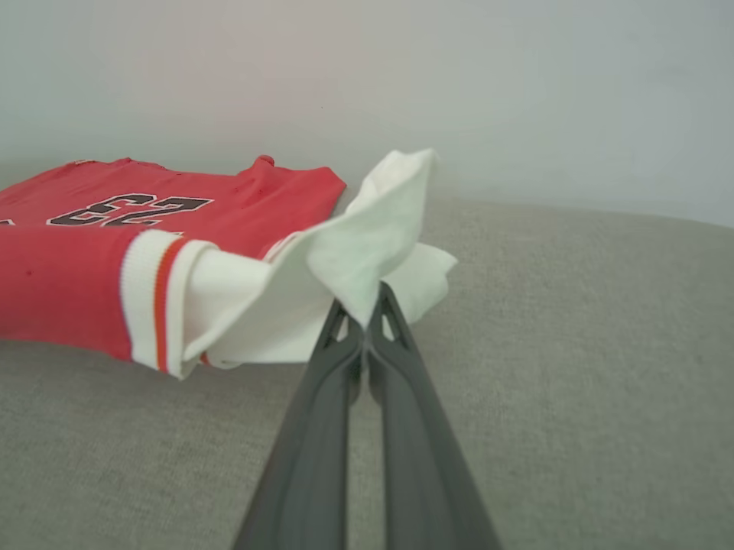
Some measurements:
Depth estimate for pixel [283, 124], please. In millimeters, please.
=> About 452 millimeters.
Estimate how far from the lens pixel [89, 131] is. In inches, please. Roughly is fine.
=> It's 20 inches away.
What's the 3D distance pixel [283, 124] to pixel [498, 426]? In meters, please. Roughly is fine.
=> The distance is about 0.41 meters.
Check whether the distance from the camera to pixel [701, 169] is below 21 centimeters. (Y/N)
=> N.
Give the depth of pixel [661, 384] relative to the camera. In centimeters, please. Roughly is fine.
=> About 20 centimeters.
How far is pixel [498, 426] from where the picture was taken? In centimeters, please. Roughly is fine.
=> About 18 centimeters from the camera.
